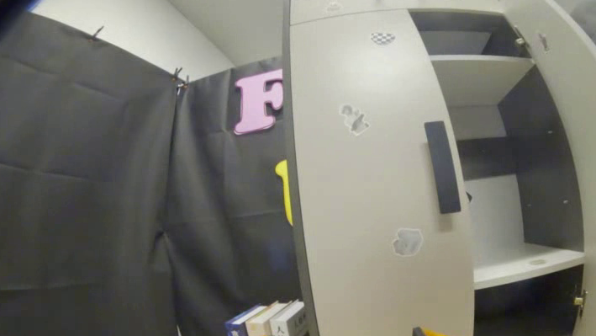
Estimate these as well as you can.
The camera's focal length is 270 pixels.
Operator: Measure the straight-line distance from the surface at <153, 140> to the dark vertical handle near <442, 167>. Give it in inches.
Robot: 43.6 inches.
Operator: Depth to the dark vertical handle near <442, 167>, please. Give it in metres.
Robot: 0.324 metres.
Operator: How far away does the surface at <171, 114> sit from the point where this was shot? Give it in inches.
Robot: 46.4 inches.
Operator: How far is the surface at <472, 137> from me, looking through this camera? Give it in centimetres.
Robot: 60.1 centimetres.
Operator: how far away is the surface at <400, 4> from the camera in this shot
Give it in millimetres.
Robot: 466 millimetres.
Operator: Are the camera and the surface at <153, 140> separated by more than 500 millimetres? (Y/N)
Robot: Y.
